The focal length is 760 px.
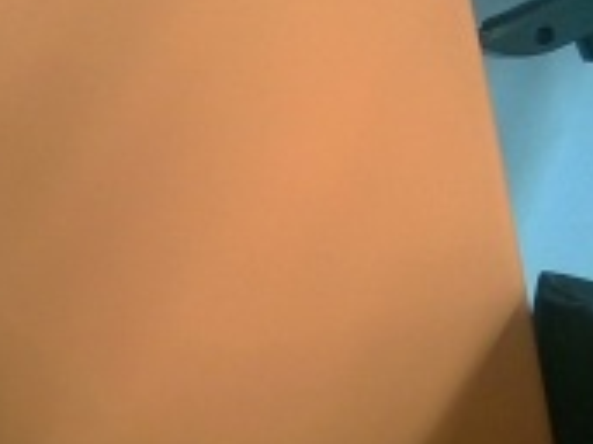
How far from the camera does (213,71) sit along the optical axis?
0.090 meters

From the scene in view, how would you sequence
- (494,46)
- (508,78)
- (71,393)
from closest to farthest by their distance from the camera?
(71,393) < (494,46) < (508,78)

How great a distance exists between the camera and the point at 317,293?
0.282 ft

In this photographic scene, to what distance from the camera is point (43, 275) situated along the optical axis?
8.1 cm

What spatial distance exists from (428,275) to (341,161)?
0.016 metres

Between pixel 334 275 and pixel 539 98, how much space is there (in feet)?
0.462

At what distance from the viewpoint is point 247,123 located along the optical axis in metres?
0.089

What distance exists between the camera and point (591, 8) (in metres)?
0.139

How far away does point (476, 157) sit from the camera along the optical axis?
0.304 feet

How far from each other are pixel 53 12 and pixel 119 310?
37mm

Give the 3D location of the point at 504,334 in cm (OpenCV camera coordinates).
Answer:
(2.3, 1.3, 8.8)

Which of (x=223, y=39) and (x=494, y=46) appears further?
(x=494, y=46)

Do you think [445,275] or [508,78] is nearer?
[445,275]

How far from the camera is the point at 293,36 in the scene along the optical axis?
0.093m

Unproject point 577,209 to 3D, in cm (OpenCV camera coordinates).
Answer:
(6.7, -0.3, 20.0)

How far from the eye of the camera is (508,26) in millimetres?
141

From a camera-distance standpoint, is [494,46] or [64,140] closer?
[64,140]

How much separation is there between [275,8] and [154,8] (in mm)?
15

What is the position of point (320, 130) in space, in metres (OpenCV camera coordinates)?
(0.002, -0.011, 0.091)

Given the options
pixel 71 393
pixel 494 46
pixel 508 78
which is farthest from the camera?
pixel 508 78

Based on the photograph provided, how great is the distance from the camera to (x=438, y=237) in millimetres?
90

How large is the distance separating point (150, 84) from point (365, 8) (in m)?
0.028

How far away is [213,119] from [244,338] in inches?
1.01
